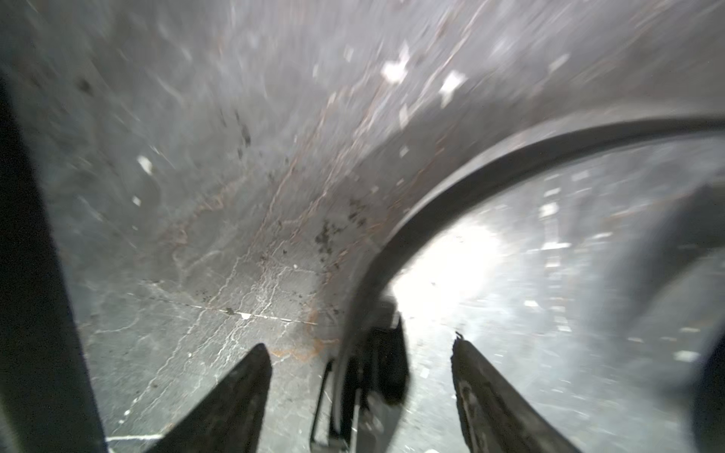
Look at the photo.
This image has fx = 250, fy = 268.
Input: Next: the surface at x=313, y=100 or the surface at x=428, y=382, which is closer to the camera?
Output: the surface at x=313, y=100
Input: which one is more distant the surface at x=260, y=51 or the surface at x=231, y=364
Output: the surface at x=231, y=364
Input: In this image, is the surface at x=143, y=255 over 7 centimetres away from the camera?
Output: yes
